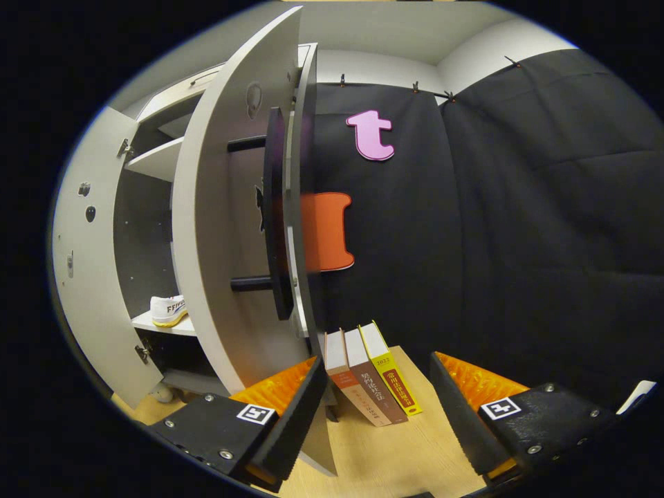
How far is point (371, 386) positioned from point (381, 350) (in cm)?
9.1

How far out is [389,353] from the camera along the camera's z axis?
0.347m

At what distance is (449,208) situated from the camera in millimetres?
799

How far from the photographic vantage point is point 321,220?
822 mm

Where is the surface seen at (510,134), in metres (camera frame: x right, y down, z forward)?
(0.652, -0.524, 0.530)

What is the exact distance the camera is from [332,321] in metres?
0.841

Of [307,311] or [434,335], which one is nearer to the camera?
[307,311]

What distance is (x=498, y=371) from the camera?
558 mm

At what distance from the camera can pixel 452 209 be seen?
0.798 m

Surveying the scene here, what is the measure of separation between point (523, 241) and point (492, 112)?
65.9cm

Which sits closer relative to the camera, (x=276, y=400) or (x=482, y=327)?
(x=276, y=400)

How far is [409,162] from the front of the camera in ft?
2.714

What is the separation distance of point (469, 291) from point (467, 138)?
79.0cm

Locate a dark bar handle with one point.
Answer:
(273, 220)

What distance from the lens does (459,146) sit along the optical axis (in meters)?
0.797

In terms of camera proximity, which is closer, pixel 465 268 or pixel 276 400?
pixel 276 400

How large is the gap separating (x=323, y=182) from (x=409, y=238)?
419mm

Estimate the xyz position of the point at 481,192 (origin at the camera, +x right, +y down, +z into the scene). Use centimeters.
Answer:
(59.4, -27.1, 72.1)
